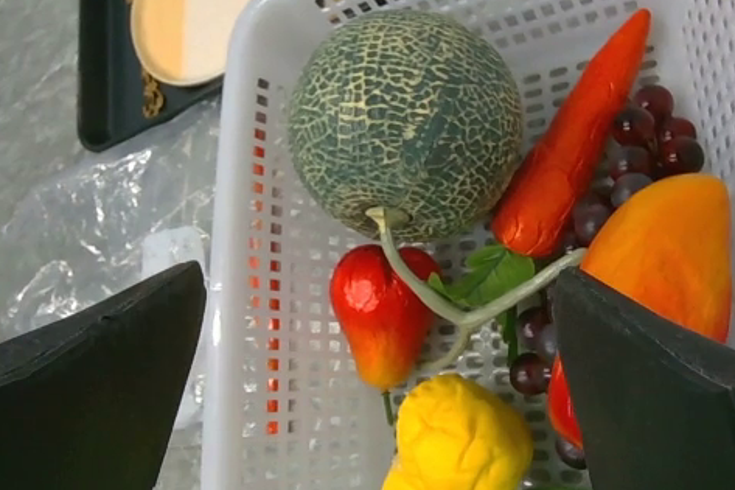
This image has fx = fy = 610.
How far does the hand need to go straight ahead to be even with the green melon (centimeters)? 11.7 centimeters
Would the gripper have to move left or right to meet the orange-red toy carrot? right
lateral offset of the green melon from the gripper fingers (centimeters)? 0.9 centimeters to the right
